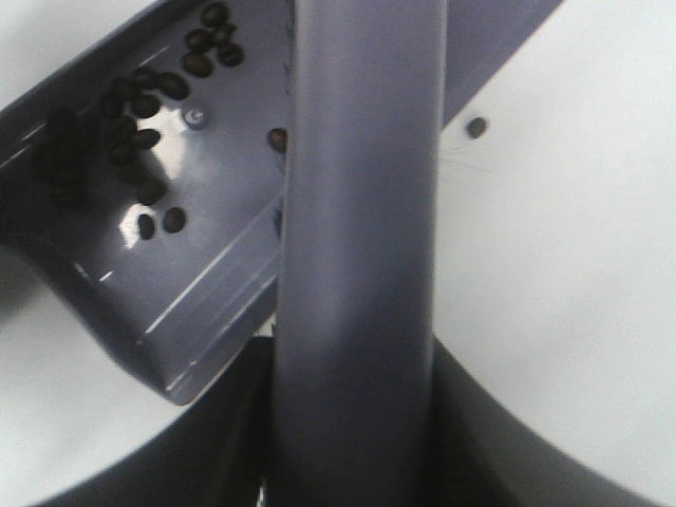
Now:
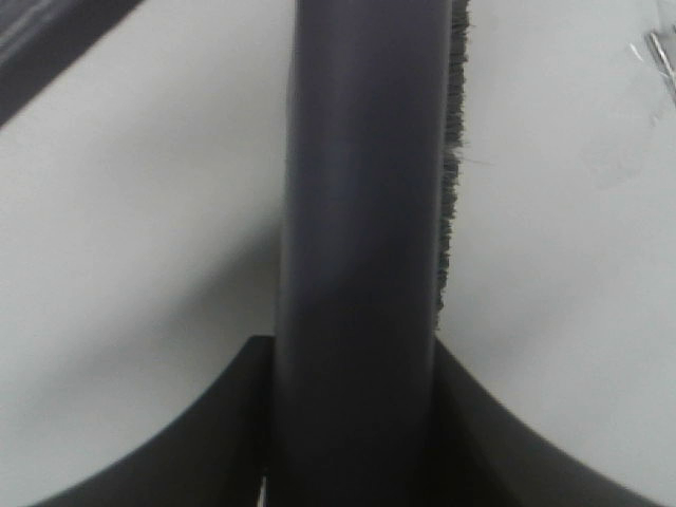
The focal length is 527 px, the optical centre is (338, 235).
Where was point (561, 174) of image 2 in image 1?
out of view
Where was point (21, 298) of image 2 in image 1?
hidden
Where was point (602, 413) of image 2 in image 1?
out of view
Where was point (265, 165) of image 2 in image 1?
[472, 295]
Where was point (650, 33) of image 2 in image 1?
out of view
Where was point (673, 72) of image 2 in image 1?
out of view
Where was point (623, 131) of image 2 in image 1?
out of view
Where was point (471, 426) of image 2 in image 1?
on the gripper
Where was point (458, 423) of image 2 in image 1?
on the gripper
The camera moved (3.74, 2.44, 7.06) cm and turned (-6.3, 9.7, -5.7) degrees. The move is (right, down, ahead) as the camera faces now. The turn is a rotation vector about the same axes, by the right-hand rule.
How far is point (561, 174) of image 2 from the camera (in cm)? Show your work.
In image 1: out of view, so can't triangulate
Estimated depth ≈ 19.1 cm
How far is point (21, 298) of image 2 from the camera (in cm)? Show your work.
In image 1: hidden, so can't triangulate
Estimated depth ≈ 13.9 cm
